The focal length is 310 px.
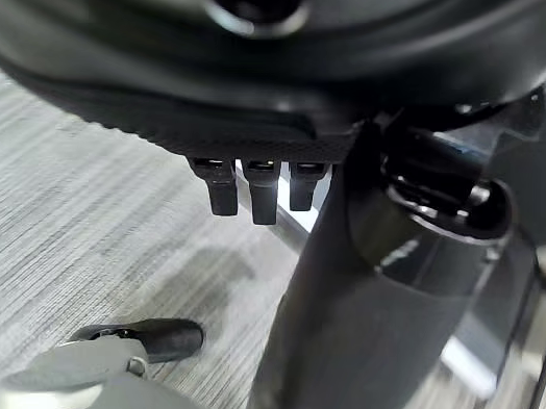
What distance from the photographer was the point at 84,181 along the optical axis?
64.1 centimetres

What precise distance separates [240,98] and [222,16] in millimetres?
14

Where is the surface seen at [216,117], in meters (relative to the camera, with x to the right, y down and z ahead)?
(-0.012, -0.019, 0.070)

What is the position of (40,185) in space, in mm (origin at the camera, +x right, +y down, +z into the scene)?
(-425, -33, 626)

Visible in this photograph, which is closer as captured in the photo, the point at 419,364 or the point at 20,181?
the point at 419,364

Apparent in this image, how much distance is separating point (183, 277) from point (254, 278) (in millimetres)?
138

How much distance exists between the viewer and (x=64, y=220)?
0.618 meters

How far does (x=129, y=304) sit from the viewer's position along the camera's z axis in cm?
60.2

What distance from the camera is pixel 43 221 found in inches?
24.11

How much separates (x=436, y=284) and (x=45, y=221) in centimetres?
70.3

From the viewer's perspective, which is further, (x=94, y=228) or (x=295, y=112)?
(x=94, y=228)

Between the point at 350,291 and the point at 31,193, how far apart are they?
0.705 metres

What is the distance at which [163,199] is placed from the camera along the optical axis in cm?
65.8

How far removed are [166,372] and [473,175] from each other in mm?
648

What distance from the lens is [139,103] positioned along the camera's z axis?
0.069 metres

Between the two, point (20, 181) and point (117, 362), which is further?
point (20, 181)

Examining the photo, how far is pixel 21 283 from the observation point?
583 millimetres

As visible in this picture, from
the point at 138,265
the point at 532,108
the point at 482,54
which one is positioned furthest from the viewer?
the point at 138,265

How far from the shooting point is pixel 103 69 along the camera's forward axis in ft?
0.206

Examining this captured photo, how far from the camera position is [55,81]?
6.6 cm

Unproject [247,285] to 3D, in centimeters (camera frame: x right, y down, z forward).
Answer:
(-5.1, 16.8, 65.0)

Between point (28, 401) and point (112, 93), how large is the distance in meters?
0.294

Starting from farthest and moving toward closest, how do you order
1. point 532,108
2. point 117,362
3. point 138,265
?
point 138,265 → point 117,362 → point 532,108
